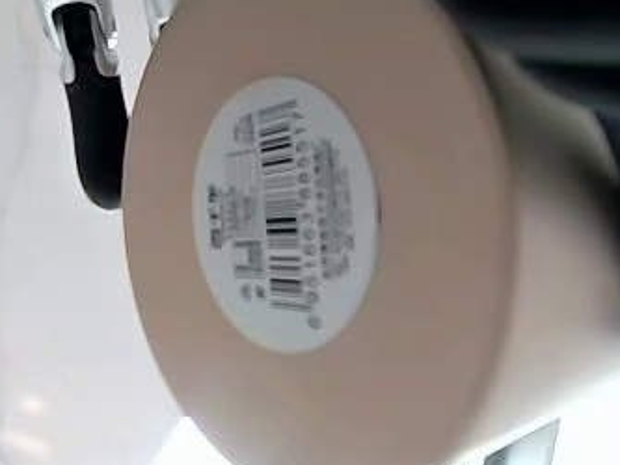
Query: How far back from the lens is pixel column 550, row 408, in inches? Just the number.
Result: 3.4
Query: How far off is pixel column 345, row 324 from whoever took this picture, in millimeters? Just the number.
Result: 85
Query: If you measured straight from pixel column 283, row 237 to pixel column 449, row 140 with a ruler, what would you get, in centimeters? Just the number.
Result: 3.0
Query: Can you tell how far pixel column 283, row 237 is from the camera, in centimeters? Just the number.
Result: 8.9
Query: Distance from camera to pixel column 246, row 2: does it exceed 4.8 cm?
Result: Yes
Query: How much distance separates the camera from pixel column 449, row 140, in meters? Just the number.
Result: 0.072
